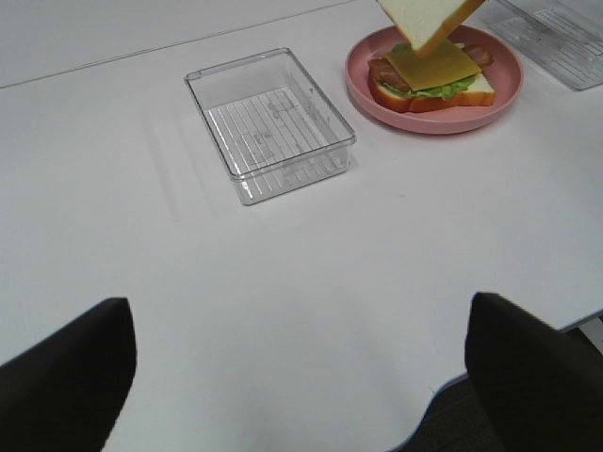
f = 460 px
Of the plate at (509,89) and the point at (88,234), which has the smaller depth?
1. the plate at (509,89)
2. the point at (88,234)
2
Of the point at (139,421) and the point at (333,54), which has the smaller depth?
1. the point at (333,54)
2. the point at (139,421)
2
Of the point at (335,15) and the point at (464,379), which has the smaller depth?
1. the point at (464,379)
2. the point at (335,15)
1
Of the point at (50,120) and the point at (400,394), which has the smaller depth?
1. the point at (400,394)
2. the point at (50,120)
1
The plate at (509,89) is how far from the point at (88,234)?
1. 48.9 cm
2. 71.1 cm
3. 33.6 cm
4. 23.1 cm
1
What's the straight distance from the point at (335,15) over to the point at (464,379)?
1. 56.3 cm
2. 156.2 cm
3. 79.1 cm
4. 111.2 cm
1
Estimate, in the real 3D scene, the distance from the point at (139,421) to the point at (50,120).
1. 40.3 cm
2. 22.9 cm
1
